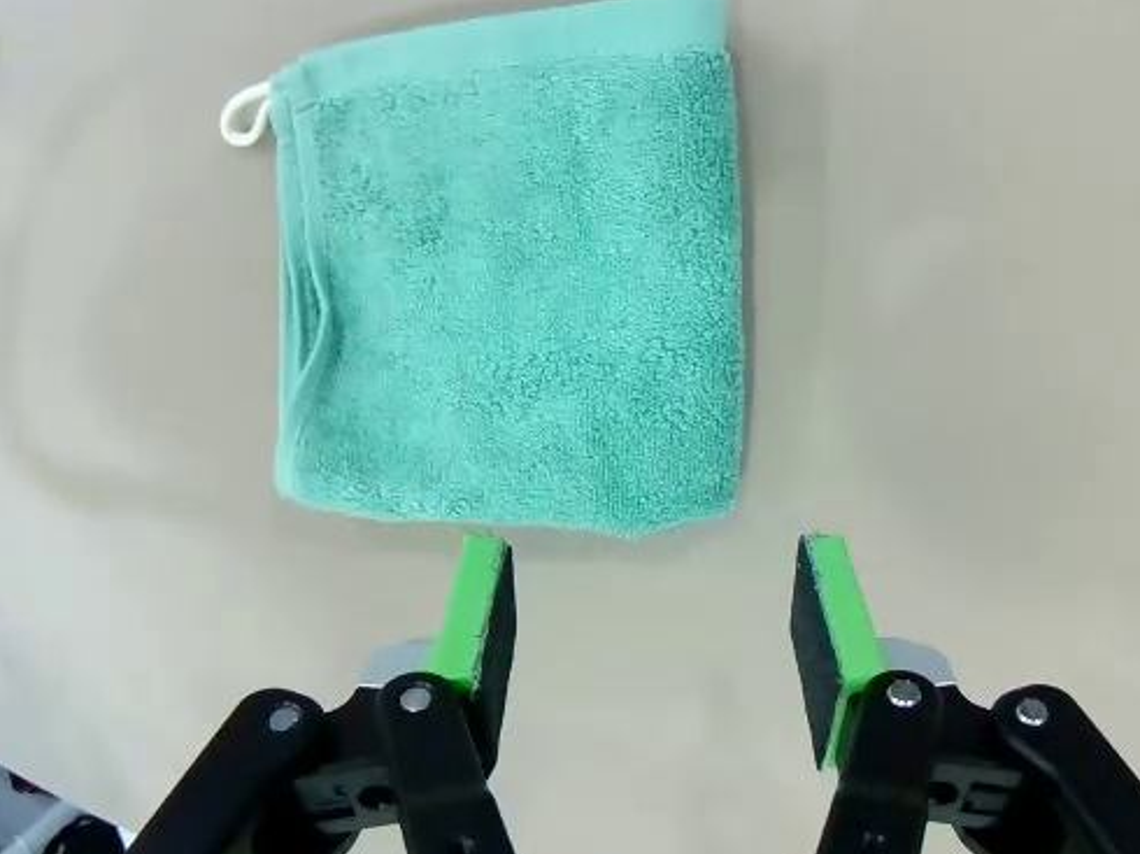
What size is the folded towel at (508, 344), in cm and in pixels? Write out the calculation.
Actual span ≈ 18.4 cm
Opposite edges: (469, 19), (530, 524)
Span in pixels = √((530 - 469)² + (524 - 19)²) = 509 px
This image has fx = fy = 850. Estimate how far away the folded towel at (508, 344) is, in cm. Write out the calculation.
Depth = focal length × actual span / span in pixels = 850 × 18.4 / 509 = 30.7 cm
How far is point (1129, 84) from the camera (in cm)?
24.6
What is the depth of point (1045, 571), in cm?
28.4
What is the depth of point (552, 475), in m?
0.30
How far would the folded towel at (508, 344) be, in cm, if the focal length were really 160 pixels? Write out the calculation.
Depth = focal length × actual span / span in pixels = 160 × 18.4 / 509 = 5.8 cm
